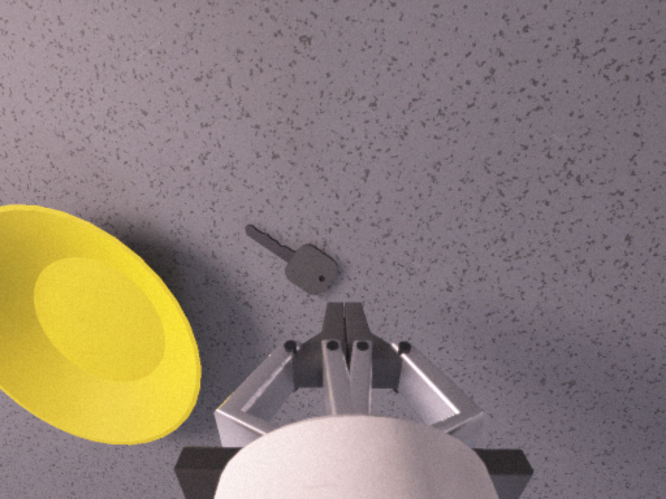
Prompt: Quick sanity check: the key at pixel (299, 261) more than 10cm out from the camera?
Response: Yes

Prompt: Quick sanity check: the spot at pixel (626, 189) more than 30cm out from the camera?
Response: No

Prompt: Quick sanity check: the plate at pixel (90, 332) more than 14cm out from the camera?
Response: Yes

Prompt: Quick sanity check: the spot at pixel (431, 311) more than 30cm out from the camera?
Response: No

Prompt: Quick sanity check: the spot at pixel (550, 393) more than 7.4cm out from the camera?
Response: Yes

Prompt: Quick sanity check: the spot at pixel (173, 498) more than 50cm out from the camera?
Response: No

